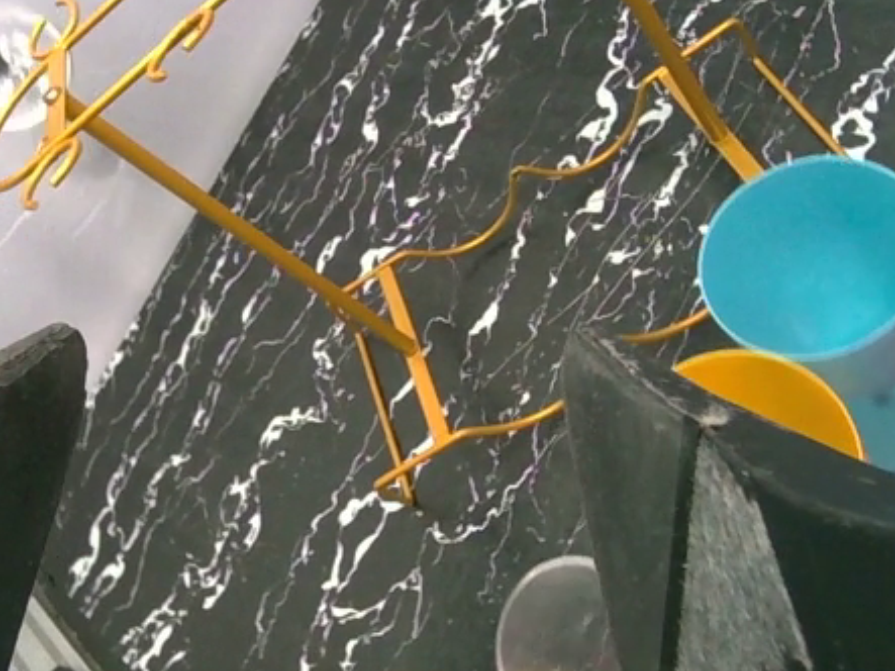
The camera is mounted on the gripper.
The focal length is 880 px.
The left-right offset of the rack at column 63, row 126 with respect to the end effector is 11.8cm to the left.
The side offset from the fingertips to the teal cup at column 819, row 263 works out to 20.7cm to the right.
